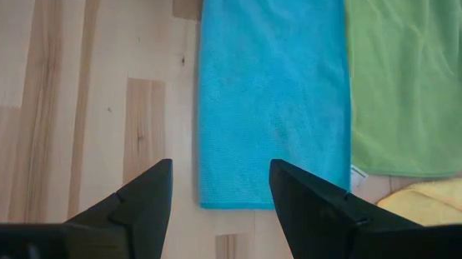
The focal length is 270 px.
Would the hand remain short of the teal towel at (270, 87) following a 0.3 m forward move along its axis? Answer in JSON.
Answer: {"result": false}
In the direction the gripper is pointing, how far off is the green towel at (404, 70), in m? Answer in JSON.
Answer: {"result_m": 0.295}
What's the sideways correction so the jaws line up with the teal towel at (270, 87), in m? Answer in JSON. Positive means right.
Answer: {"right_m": 0.073}
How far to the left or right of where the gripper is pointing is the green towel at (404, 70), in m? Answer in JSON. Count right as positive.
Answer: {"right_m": 0.288}
